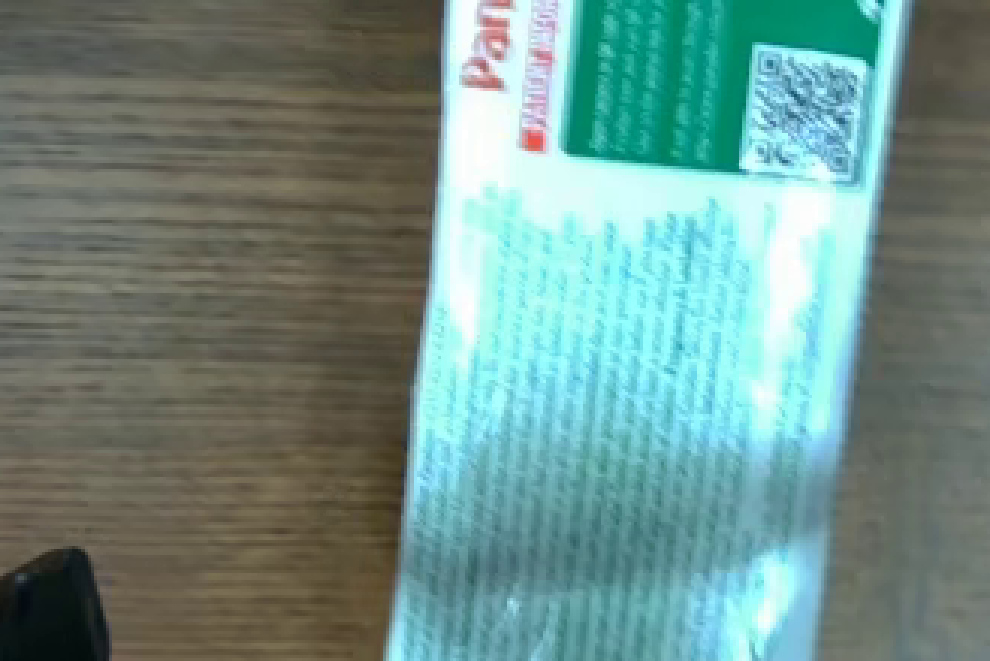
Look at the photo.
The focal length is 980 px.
<question>fingertips—the packet seen at column 671, row 52 distance? Tell me briefly.</question>
<answer>The packet seen at column 671, row 52 lies roughly 5.9 centimetres from the fingertips.</answer>
